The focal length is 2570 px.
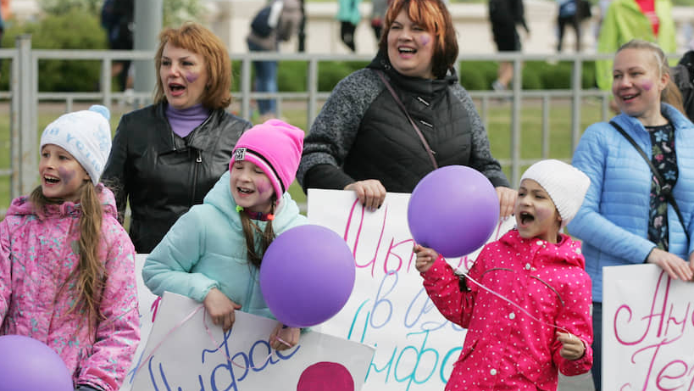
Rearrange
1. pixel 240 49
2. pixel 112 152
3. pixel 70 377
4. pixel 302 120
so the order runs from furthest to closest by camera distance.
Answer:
pixel 240 49 > pixel 302 120 > pixel 112 152 > pixel 70 377

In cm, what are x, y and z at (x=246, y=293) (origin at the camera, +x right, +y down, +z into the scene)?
(-33, 32, 838)

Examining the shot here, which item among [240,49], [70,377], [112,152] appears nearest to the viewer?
[70,377]

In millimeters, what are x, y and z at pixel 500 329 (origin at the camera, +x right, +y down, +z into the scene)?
(491, 428, 8225)

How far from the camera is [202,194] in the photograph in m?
9.55

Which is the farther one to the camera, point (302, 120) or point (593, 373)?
point (302, 120)

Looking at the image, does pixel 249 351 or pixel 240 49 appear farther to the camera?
pixel 240 49

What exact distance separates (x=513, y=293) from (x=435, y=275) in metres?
0.26

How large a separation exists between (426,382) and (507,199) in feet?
3.39

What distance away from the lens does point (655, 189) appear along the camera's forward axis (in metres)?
9.82

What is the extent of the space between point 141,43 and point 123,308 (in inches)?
466

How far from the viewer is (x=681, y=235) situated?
9.89 meters

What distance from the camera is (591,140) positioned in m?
9.89

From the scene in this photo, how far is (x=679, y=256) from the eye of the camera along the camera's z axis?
9926 mm

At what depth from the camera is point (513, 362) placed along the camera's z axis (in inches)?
322

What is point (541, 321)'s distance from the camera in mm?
8170

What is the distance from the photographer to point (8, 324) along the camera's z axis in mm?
7776

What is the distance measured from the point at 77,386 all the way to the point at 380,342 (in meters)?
2.94

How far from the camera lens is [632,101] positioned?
32.4ft

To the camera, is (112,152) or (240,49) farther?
(240,49)

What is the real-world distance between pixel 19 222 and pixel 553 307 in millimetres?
1721

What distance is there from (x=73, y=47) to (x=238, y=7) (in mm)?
27427

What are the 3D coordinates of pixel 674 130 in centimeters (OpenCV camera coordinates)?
(127, -25, 997)
